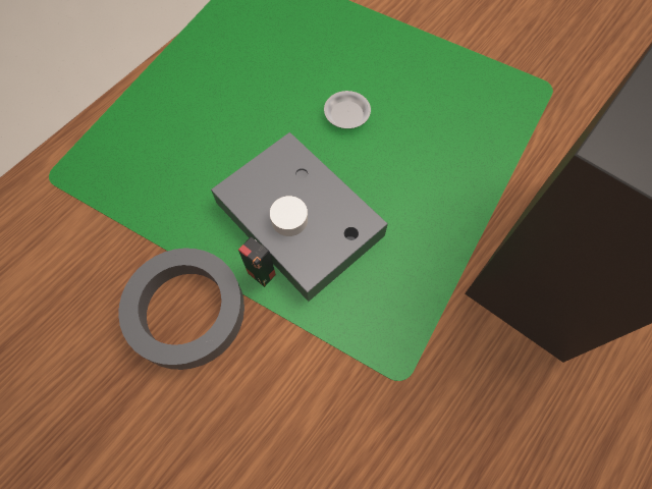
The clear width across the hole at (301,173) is 13 mm.
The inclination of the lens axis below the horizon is 66 degrees.
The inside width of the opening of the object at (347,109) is 47 mm.
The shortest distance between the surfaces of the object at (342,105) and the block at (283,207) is 50 mm.
